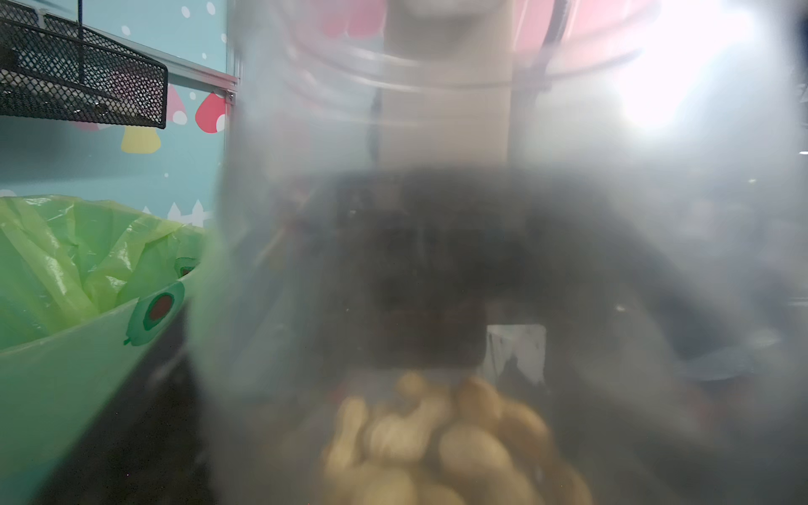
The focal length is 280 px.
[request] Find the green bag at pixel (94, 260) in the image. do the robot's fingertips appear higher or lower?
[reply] lower
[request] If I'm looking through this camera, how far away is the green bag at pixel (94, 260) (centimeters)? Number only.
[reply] 28.1
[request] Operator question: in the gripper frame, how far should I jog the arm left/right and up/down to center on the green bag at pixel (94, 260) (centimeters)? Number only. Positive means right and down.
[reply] [-31.3, 5.2]
